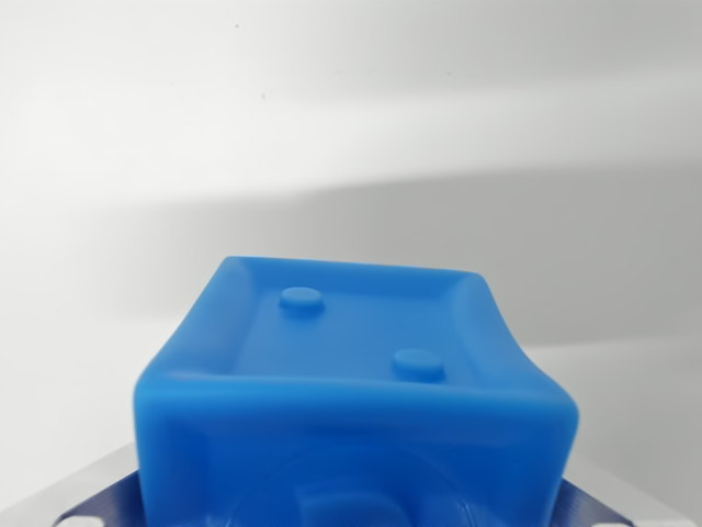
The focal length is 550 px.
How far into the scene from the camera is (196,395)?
0.072 meters

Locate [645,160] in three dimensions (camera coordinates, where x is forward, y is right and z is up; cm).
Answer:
(17.1, 8.7, 3.2)

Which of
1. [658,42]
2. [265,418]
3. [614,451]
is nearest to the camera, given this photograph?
[265,418]

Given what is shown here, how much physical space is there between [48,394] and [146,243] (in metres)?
0.068

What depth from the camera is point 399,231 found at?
0.177 metres

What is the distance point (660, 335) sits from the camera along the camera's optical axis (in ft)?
0.617

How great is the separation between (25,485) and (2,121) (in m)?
0.132

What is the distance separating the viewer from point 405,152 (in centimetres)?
17.0

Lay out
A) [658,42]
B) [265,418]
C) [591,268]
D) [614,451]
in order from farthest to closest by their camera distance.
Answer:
[614,451] → [591,268] → [658,42] → [265,418]

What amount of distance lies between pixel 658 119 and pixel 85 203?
6.98 inches

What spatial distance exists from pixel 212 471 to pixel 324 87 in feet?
0.394

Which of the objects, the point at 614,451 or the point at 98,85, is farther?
the point at 614,451

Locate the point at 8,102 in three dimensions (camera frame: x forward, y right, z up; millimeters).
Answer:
(166, -105, 49)

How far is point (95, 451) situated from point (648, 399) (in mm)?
197

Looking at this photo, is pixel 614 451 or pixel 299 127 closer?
pixel 299 127

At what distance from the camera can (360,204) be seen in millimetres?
175

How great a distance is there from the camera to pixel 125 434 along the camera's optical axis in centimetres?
20.0

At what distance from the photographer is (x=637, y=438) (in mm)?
200

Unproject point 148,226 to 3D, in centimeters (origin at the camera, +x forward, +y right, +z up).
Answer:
(17.8, -6.7, 1.2)

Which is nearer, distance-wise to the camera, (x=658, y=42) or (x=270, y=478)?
(x=270, y=478)

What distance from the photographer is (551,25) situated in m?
0.159

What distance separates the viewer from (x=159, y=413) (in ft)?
0.236
